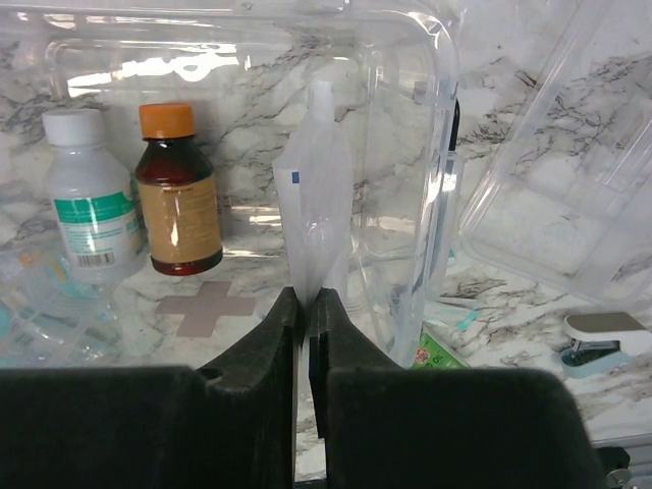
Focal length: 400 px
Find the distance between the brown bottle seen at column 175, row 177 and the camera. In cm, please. 22.2
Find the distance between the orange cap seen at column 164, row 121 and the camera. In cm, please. 21.6
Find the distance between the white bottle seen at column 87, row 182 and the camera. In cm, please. 22.0
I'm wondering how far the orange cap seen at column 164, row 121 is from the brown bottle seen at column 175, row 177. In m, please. 0.030
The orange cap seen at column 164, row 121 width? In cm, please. 1.8
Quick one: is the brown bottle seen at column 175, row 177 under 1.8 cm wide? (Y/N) N.
